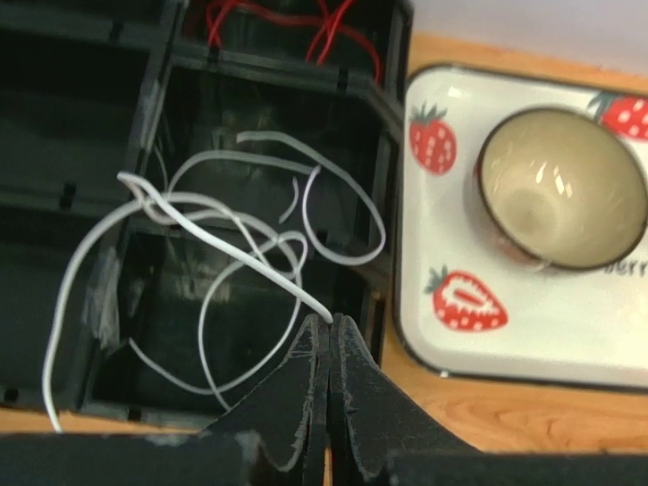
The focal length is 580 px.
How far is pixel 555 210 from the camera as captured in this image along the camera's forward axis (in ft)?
1.508

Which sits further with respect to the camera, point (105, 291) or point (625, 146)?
point (625, 146)

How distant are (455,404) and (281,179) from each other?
8.45 inches

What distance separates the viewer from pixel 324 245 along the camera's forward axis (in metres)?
0.360

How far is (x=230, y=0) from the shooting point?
1.566 feet

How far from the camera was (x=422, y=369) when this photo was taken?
42.1 centimetres

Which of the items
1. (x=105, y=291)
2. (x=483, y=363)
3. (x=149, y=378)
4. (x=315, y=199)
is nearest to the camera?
(x=105, y=291)

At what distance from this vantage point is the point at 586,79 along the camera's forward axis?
1.746ft

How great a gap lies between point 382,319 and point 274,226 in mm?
112

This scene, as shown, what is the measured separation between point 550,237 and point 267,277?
0.734 feet

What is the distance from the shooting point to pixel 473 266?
1.482ft

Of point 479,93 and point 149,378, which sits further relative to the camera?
point 479,93

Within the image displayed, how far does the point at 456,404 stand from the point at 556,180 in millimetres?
193

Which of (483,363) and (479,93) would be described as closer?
(483,363)

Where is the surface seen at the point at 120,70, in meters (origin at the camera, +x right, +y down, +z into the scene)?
(-0.143, -0.121, 0.410)

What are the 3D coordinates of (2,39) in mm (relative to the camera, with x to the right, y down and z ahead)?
(-217, -137, 395)

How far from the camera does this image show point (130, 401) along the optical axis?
0.383 meters

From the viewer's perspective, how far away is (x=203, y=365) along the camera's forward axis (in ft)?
1.310

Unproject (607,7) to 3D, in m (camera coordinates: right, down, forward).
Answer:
(0.232, -0.192, 0.473)

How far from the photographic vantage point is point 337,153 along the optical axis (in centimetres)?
46.8

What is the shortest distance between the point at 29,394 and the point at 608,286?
0.418 metres

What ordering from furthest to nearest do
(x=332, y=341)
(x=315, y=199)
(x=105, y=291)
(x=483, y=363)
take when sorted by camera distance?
1. (x=315, y=199)
2. (x=483, y=363)
3. (x=105, y=291)
4. (x=332, y=341)

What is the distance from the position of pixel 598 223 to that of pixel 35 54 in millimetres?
425
